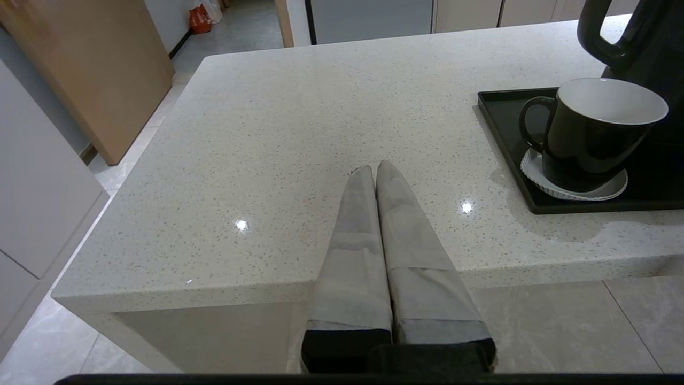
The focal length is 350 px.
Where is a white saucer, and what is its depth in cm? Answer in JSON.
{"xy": [613, 187], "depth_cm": 36.6}
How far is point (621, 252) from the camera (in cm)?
34.1
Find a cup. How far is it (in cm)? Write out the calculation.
Pixel: (606, 110)
Opposite edges: (571, 80), (622, 168)
Span in pixels = √((622 - 571)² + (168 - 80)²) = 102 px
Physical span ≈ 10.5 cm
Depth = focal length × physical span / span in pixels = 350 × 10.5 / 102 = 36.0 cm
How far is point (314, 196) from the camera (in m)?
0.445
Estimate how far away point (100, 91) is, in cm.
203.9
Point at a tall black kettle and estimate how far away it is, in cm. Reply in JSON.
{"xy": [642, 59], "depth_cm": 38.5}
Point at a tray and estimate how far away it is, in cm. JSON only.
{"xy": [654, 191], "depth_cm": 39.1}
